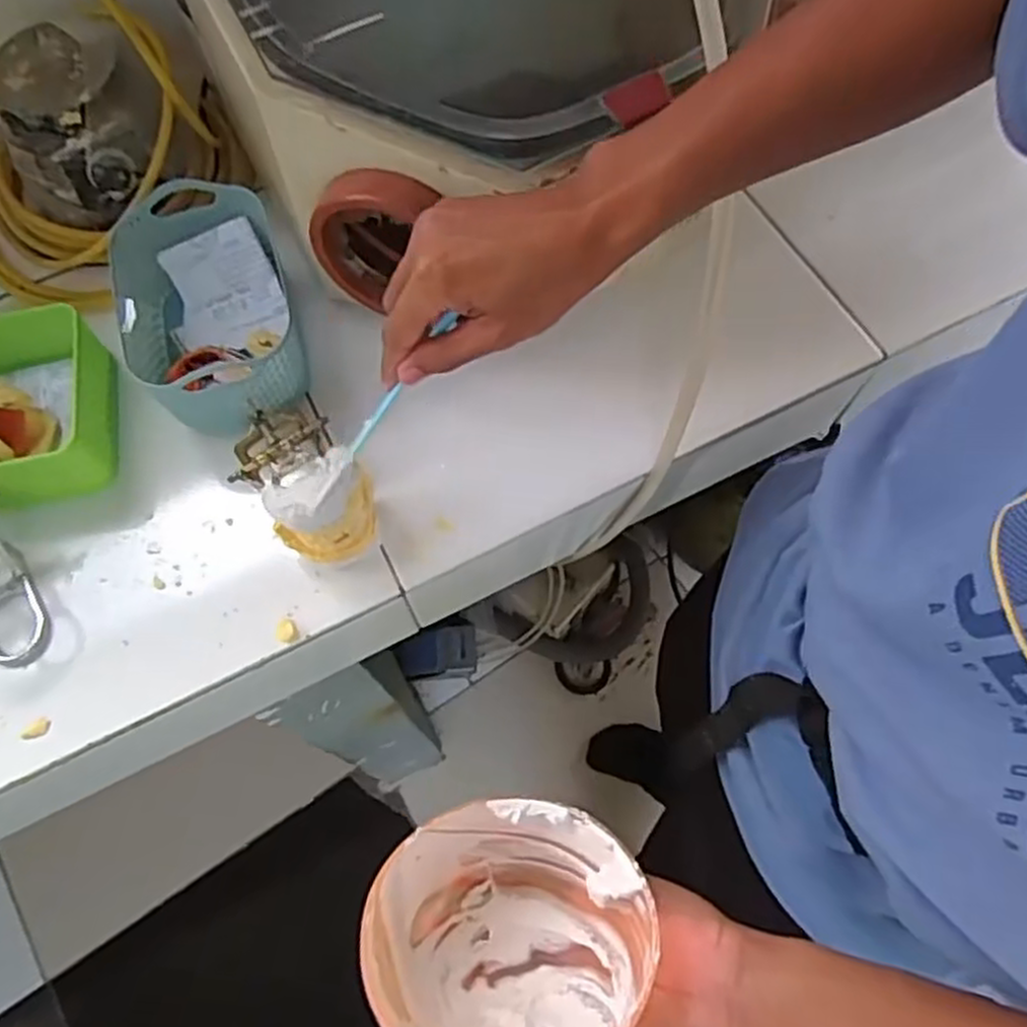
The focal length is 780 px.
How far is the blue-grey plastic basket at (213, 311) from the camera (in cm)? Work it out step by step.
Edge pixels: (212, 183), (212, 436)
Real size ≈ 19.0 cm
Size in pixels = 436 - 183 = 253 px
Depth = focal length × real size / size in pixels = 780 × 19.0 / 253 = 58.6 cm
